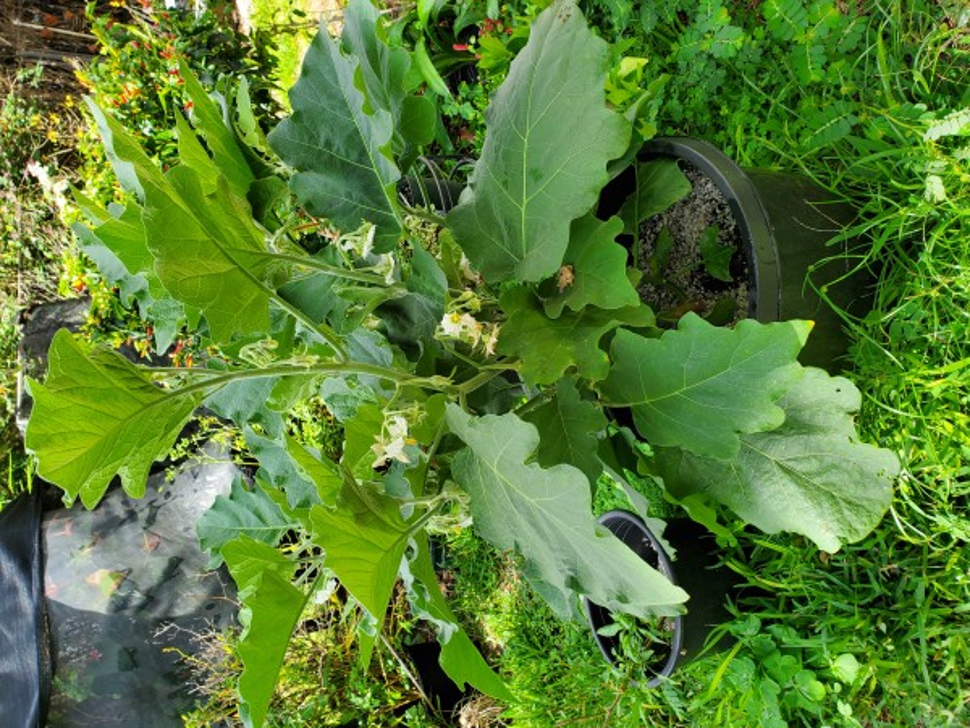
The distance between the camera and the lobed green leaf at (705, 382) comes out to 1018 mm.
The segment joining the wilted leaf at (340, 146) and the black plastic pot at (778, 241) has a length of 439 mm.
Edge to edge, the wilted leaf at (340, 146) spans 109 mm.
The real width of the lobed green leaf at (705, 382) is roughly 128 mm.
In terms of distance to the camera, between the pot rim at (741, 212) and the sunlit leaf at (550, 520) the larger belongs to the pot rim.
